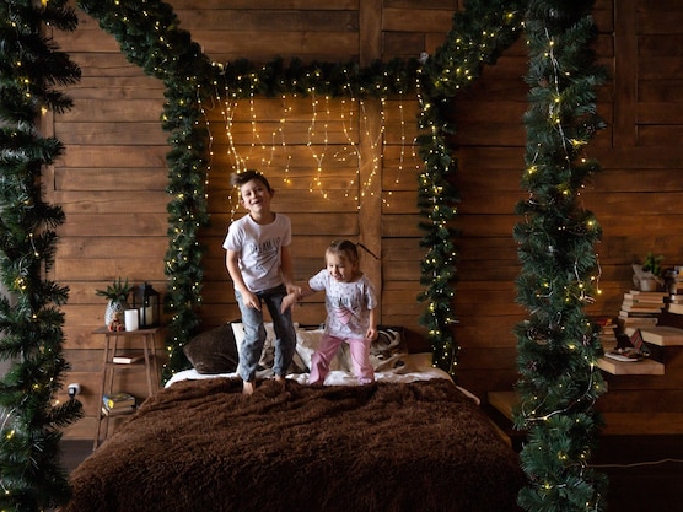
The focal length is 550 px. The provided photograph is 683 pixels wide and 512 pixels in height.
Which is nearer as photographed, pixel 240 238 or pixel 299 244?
pixel 240 238

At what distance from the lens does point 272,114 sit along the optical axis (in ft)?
13.8

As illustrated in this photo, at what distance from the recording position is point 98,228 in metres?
4.24

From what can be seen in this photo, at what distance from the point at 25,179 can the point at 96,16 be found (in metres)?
1.26

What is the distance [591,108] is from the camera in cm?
191

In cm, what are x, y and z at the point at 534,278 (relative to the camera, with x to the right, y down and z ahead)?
(74, 8, 209)

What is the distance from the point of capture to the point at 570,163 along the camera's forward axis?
1977 mm

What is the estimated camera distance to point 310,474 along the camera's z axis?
2.21 metres

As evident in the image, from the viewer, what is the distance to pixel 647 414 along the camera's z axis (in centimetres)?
428

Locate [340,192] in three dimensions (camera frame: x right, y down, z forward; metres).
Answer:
(0.00, -0.49, 4.25)

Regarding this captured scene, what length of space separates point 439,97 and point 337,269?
163 centimetres

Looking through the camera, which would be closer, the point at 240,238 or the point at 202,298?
the point at 240,238

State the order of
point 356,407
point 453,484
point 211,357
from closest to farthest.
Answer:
point 453,484 < point 356,407 < point 211,357

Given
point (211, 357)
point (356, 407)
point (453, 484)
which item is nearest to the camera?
point (453, 484)

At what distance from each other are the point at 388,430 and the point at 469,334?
194 centimetres

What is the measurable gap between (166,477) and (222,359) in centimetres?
151

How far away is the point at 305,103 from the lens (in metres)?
4.22

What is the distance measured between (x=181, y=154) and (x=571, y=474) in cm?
319

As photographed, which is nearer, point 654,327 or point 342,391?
point 342,391

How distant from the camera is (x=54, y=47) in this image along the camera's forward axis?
6.20 ft

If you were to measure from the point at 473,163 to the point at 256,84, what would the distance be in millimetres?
1753

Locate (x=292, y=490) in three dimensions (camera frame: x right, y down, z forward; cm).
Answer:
(-19, 93, 218)

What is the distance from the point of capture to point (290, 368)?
143 inches
